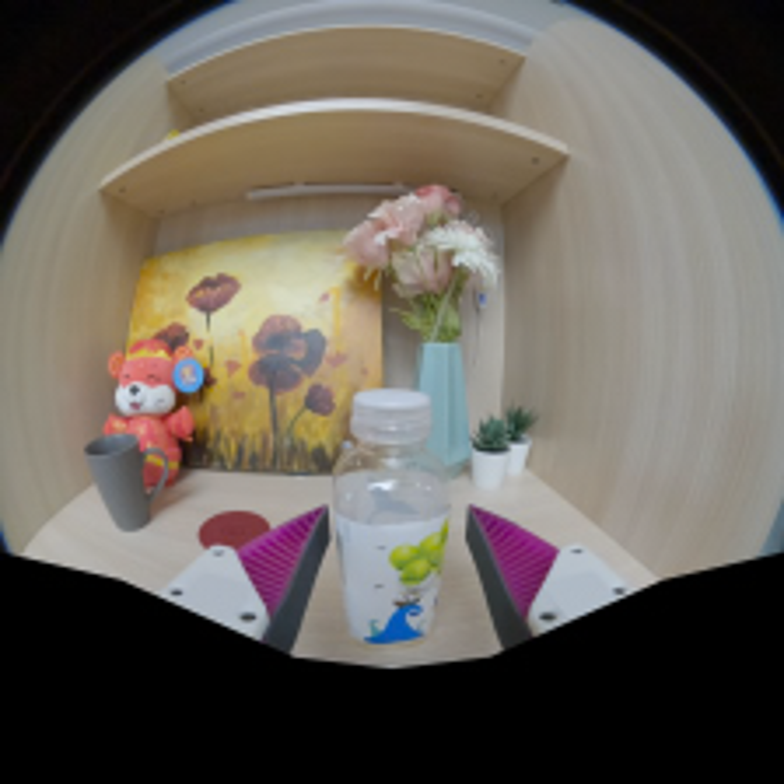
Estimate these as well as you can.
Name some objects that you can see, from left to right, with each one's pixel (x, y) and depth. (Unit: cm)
red plush toy: [148, 376], 33.6 cm
dark red coaster: [232, 530], 28.7 cm
yellow flower painting: [285, 330], 44.8 cm
clear plastic bottle: [390, 495], 13.5 cm
pink flower bouquet: [421, 239], 36.3 cm
light blue vase: [439, 372], 40.6 cm
small potted succulent: [491, 453], 42.6 cm
small potted succulent: [519, 421], 44.9 cm

